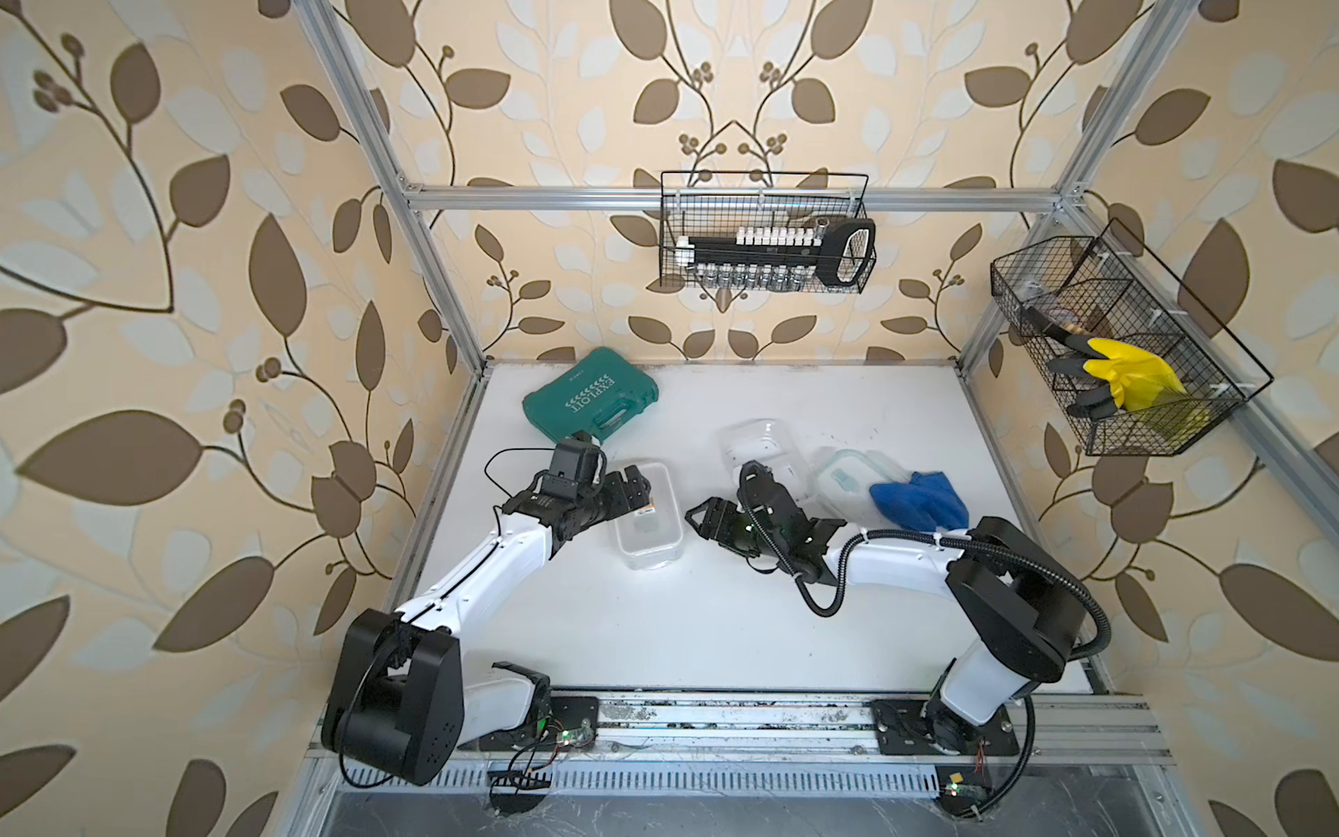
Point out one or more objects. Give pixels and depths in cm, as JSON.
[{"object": "back black wire basket", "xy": [773, 232], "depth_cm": 82.7}, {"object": "black socket set holder", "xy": [759, 256], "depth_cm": 86.4}, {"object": "aluminium front rail", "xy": [630, 728], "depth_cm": 76.3}]
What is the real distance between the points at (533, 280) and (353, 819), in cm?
93.4
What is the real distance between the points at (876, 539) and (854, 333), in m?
0.715
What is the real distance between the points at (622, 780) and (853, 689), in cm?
36.2
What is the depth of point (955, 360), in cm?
126.1
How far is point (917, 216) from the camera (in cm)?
98.2
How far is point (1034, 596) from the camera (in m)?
0.478
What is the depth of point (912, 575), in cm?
54.1
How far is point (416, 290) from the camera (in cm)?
105.6
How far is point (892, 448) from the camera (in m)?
1.075
